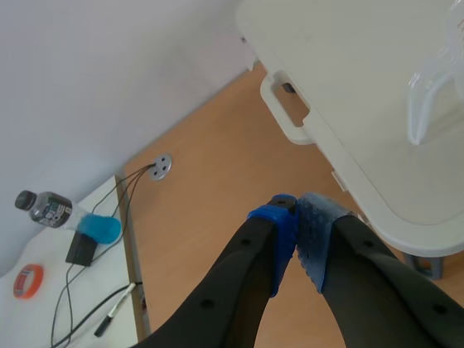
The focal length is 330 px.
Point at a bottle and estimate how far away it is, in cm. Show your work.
Location: (54, 211)
Edge pixels: (17, 196), (117, 237)
Size in pixels = √((117 − 17)² + (237 − 196)²) = 108 px
Real size ≈ 22.4 cm
Depth = focal length × real size ÷ size in pixels = 330 × 22.4 ÷ 108 = 68.4 cm
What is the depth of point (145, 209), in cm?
79.6
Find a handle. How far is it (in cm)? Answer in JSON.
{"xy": [295, 133], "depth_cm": 41.4}
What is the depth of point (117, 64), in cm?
70.8
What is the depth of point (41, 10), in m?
0.58
